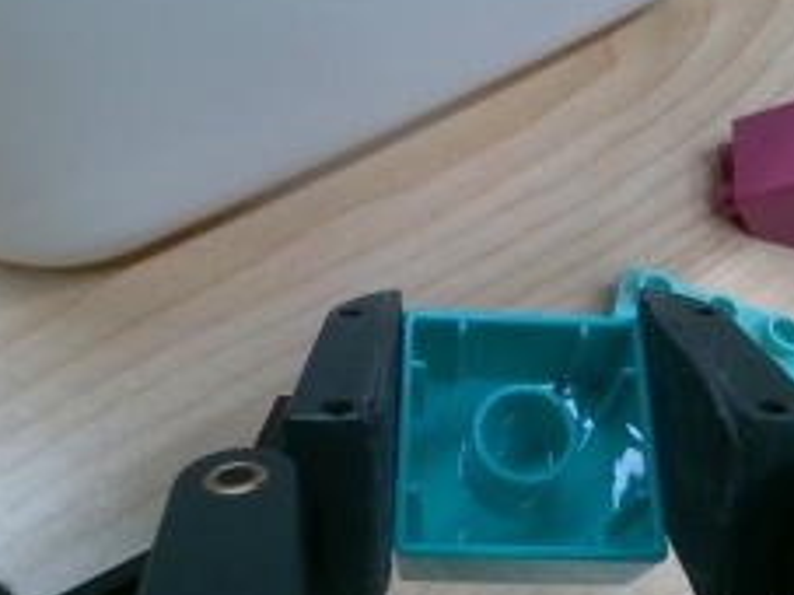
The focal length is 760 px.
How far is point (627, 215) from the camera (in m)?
0.208
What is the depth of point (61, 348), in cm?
16.3
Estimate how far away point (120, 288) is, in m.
0.172
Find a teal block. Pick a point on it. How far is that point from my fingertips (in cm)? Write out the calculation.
Where the fingertips would meet: at (510, 363), depth ~ 11.4 cm
Teal block: at (519, 425), depth ~ 9.7 cm
Forward = object depth - fingertip depth = 9.7 - 11.4 = -1.7 cm
Right of the fingertips ~ 0.0 cm
Down from the fingertips ~ 0.7 cm
Total distance = sqrt(forward**2 + right**2 + down**2) = sqrt((-1.7)**2 + 0.0**2 + 0.7**2) = 1.8 cm
